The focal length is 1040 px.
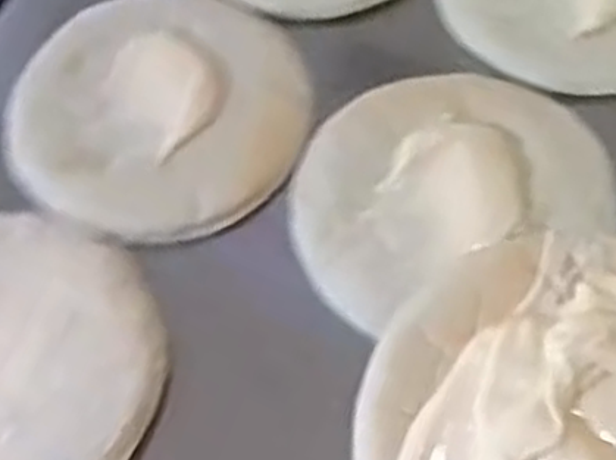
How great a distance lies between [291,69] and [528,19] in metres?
0.17

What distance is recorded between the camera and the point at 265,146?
27.18 inches

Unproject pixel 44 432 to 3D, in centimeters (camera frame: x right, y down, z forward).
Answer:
(-15.0, 11.6, 60.8)

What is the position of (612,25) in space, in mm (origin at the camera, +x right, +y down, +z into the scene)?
(214, -143, 713)

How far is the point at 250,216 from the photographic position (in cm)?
67.7

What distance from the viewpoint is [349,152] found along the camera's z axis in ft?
2.19

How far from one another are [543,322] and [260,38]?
36.9 centimetres

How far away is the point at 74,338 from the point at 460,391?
29.0cm

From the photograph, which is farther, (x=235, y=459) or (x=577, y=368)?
(x=235, y=459)

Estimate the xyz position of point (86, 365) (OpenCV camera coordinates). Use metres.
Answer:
(-0.130, 0.079, 0.619)

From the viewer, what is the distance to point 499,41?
72.0 centimetres

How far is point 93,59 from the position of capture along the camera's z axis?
0.73 m

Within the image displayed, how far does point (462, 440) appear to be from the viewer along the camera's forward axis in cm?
40.5

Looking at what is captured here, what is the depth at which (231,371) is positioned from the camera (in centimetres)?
63.1

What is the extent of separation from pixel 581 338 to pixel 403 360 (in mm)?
73

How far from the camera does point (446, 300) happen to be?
1.467 feet

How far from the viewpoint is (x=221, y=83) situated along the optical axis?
0.70m

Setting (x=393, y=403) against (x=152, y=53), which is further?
(x=152, y=53)

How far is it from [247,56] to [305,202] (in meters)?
0.12

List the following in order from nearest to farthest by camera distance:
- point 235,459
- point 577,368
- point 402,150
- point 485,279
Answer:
point 577,368 → point 485,279 → point 235,459 → point 402,150

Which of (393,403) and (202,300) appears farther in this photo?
(202,300)

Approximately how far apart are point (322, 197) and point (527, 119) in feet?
0.47

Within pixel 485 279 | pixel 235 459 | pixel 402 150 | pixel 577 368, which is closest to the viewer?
pixel 577 368
